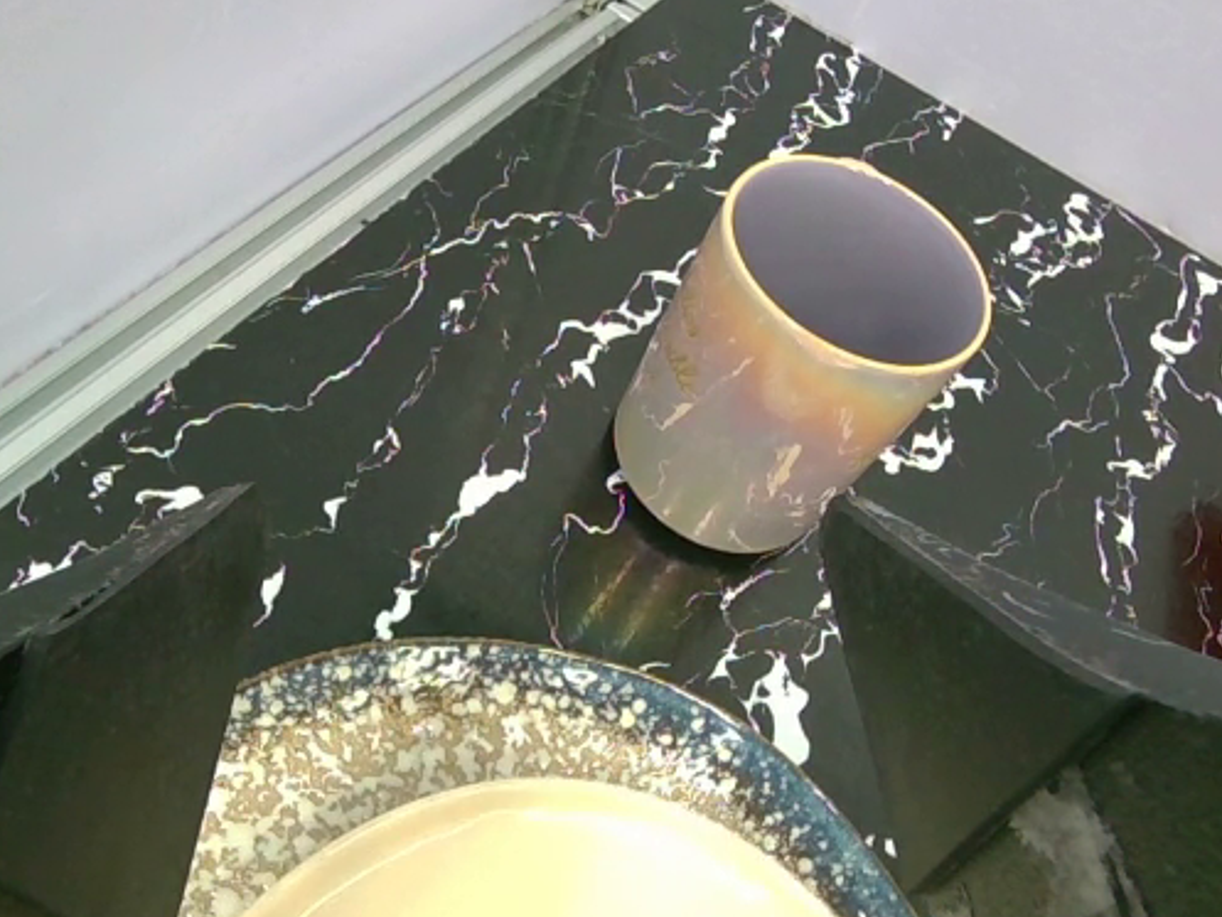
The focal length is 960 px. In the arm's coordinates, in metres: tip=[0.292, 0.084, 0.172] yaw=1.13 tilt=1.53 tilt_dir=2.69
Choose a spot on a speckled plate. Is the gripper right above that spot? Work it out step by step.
Speckled plate: pixel (342, 733)
Going straight down, the gripper lands at: (421, 794)
Gap right in the picture ≈ -0.024 m
Gap up in the picture ≈ 0.013 m
Picture right, in the arm's axes = (cos(yaw), sin(yaw)) = (cos(1.13), sin(1.13)) = (0.427, 0.904)
Picture up, in the arm's axes = (-sin(yaw), cos(yaw)) = (-0.904, 0.427)
Move = gap right · picture right + gap up · picture up = -0.024 · (0.427, 0.904) + 0.013 · (-0.904, 0.427) = (-0.022, -0.016) m
Target = tip + move = (0.292, 0.084) + (-0.022, -0.016) = (0.270, 0.068) m
Length of the move = √((-0.022)² + (-0.016)²) = 0.027 m
Lined up (within 0.02 m)? 0.027 ≥ 0.02, so no
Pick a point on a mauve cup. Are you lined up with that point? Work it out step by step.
Mauve cup: pixel (829, 308)
Going straight down, the gripper lands at: (421, 794)
Gap right in the picture ≈ 0.121 m
Gap up in the picture ≈ 0.154 m
Picture right, in the arm's axes = (cos(yaw), sin(yaw)) = (cos(1.13), sin(1.13)) = (0.427, 0.904)
Picture up, in the arm's axes = (-sin(yaw), cos(yaw)) = (-0.904, 0.427)
Move = gap right · picture right + gap up · picture up = 0.121 · (0.427, 0.904) + 0.154 · (-0.904, 0.427) = (-0.088, 0.175) m
Target = tip + move = (0.292, 0.084) + (-0.088, 0.175) = (0.204, 0.259) m
Length of the move = √((-0.088)² + 0.175²) = 0.196 m
Lined up (within 0.02 m)? 0.196 ≥ 0.02, so no
